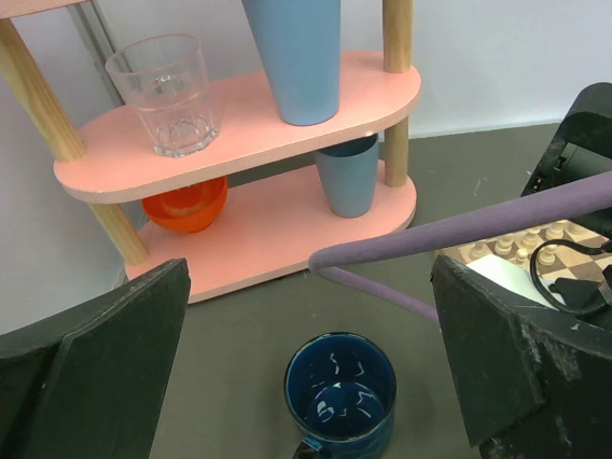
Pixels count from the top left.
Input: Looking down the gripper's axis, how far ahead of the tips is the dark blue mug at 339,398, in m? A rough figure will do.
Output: About 0.04m, forward only.
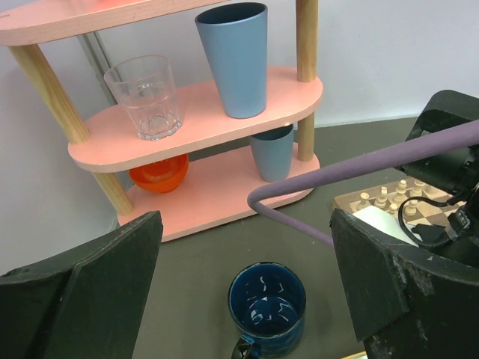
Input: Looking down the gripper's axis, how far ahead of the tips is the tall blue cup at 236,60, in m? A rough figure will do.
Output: About 0.25m, forward only.
